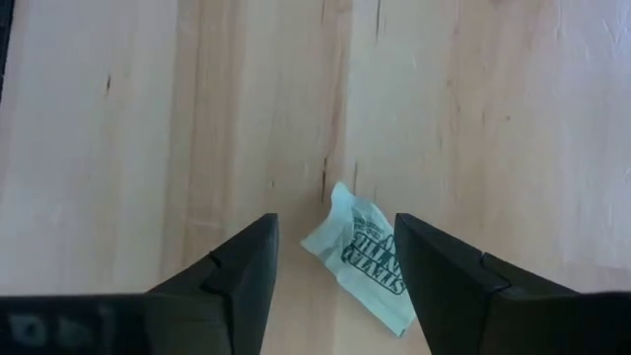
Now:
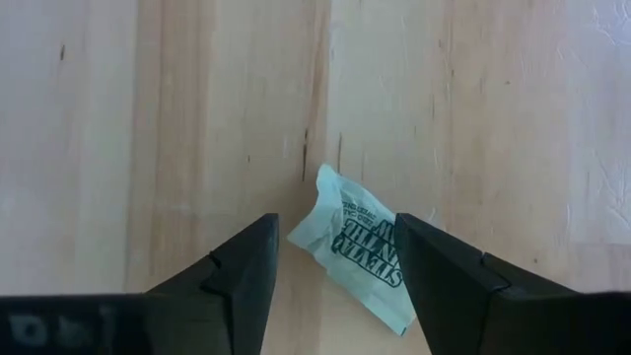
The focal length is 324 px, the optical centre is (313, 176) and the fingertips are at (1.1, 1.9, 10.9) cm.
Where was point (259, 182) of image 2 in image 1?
[281, 200]
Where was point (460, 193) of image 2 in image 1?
[464, 215]
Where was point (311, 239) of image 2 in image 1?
[322, 247]
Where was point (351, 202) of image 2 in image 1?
[361, 217]
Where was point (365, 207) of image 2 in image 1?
[373, 222]
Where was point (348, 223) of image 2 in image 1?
[358, 236]
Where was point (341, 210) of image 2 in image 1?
[352, 224]
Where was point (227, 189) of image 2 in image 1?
[251, 206]
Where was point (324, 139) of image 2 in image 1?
[342, 164]
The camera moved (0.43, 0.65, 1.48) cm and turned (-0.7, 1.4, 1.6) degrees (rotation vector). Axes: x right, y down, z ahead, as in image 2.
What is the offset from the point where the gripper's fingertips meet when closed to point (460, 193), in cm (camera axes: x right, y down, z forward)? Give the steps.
In image 1: (464, 215)
Lens distortion: small
Corrected for the turn = (464, 215) rotated by (0.7, -1.4, -1.6) degrees = (455, 207)
Disparity in y = 207 - 193 = 14 px
Pixels from centre = 207 - 176 = 31 px
Depth = (focal length * move down - pixels from centre * move ahead) / disparity = (324 * 0.65 - 31 * 1.48) / 14 = (210.6 - 45.88) / 14 = 164.72 / 14 = 11.8 cm
Right of the camera = (x - centre x) * depth / focal length = (460 - 313) * 11.8 / 324 = 5.4 cm
Down from the camera = (y - centre y) * depth / focal length = (193 - 176) * 11.8 / 324 = 0.6 cm
From the fingertips = (right, down, depth) - fingertips = (5.4, 0.6, 11.8) - (1.1, 1.9, 10.9) = (4.3, -1.3, 0.9) cm
Would closing now pinch that exact spot? maybe
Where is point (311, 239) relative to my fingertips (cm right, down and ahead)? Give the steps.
In image 1: (322, 247)
Lens distortion: small, but the point shifts too little to triangulate reliably
Estimated depth ~ 10.2 cm
Right of the camera = (x - centre x) * depth / focal length = (311 - 313) * 10.2 / 324 = -0.1 cm
Down from the camera = (y - centre y) * depth / focal length = (239 - 176) * 10.2 / 324 = 2.0 cm
From the fingertips = (right, down, depth) - fingertips = (-0.1, 2.0, 10.2) - (1.1, 1.9, 10.9) = (-1.2, 0.1, -0.7) cm
Would closing now pinch that exact spot? yes
